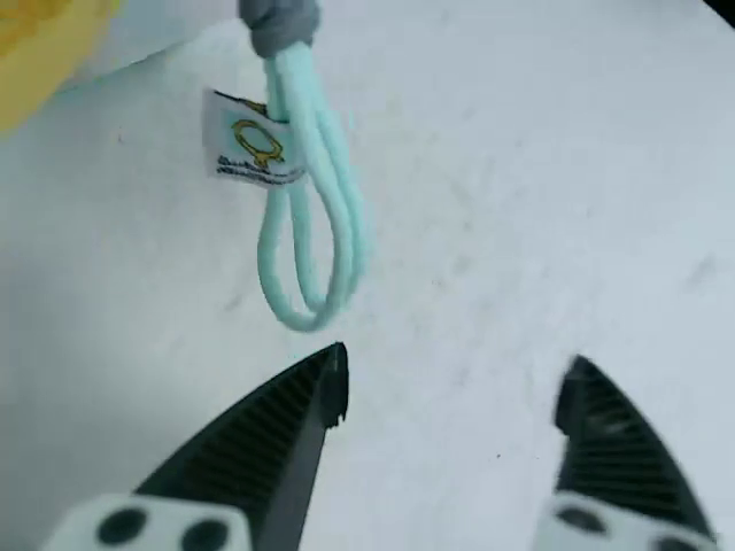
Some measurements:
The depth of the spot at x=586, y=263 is 35.5 cm.
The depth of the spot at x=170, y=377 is 26.7 cm.
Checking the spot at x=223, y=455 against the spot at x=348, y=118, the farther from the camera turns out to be the spot at x=348, y=118.
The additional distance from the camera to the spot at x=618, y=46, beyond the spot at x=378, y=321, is 8.4 cm.
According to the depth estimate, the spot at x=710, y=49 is 42.0 cm from the camera.
